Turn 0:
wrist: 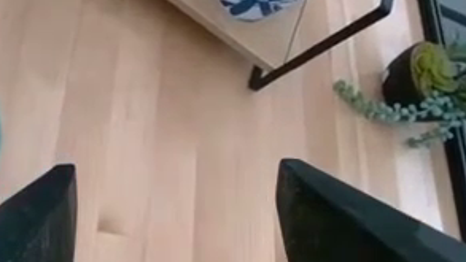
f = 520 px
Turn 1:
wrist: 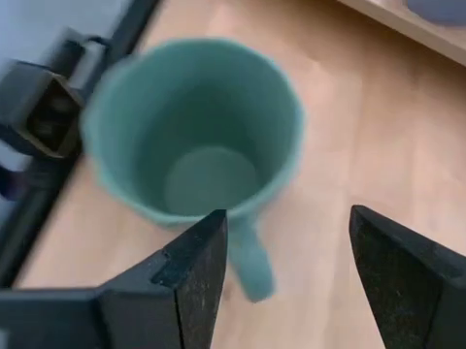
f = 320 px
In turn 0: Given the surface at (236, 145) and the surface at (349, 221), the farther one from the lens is the surface at (236, 145).
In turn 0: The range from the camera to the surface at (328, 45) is 49.5 cm.
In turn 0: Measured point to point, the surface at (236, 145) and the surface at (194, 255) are 12.5 cm apart.
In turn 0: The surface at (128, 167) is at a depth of 46.4 cm.
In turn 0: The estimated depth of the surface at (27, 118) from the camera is 42.2 cm.
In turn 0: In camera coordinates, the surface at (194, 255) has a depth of 47.5 cm.
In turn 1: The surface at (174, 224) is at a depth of 11.6 cm.
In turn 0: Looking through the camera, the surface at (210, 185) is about 51.0 cm away.
